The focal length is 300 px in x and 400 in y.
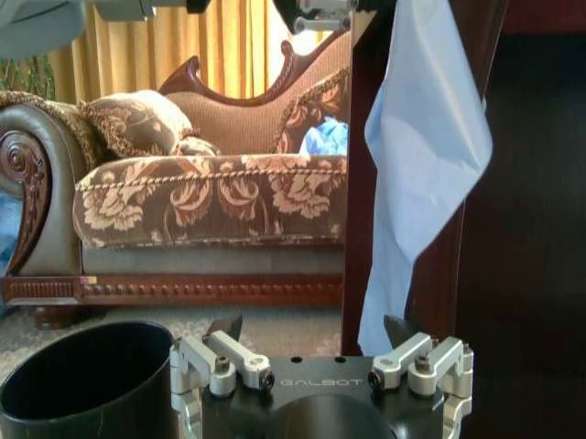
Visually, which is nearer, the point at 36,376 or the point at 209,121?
the point at 36,376

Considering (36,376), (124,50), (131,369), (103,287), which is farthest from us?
(124,50)

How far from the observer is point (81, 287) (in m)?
1.043

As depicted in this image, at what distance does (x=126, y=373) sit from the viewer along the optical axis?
1.890ft

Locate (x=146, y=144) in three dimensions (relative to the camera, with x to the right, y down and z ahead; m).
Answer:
(-0.563, -0.232, 1.120)

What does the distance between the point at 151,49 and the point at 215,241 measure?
80.29 inches

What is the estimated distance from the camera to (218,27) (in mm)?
2378

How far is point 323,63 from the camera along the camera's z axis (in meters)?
1.867

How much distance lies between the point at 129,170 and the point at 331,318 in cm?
81.5

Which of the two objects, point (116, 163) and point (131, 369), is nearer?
point (131, 369)

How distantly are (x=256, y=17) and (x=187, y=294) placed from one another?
191.2 centimetres

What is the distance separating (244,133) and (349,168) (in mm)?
1224

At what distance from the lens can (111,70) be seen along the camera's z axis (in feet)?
7.981

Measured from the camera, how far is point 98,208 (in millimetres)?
944

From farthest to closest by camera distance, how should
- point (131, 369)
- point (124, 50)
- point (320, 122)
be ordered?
1. point (124, 50)
2. point (320, 122)
3. point (131, 369)

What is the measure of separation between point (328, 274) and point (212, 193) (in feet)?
1.505

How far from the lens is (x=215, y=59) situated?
2444mm

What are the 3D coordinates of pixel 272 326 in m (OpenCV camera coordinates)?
(-0.087, 0.278, 1.098)

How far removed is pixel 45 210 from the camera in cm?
100.2

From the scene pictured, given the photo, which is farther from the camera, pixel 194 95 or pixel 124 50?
pixel 124 50

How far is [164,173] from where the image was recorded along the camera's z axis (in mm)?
969

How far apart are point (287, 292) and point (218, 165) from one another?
0.408 m

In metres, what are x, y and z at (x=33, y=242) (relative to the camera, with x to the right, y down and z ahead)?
(-0.906, 0.044, 1.018)
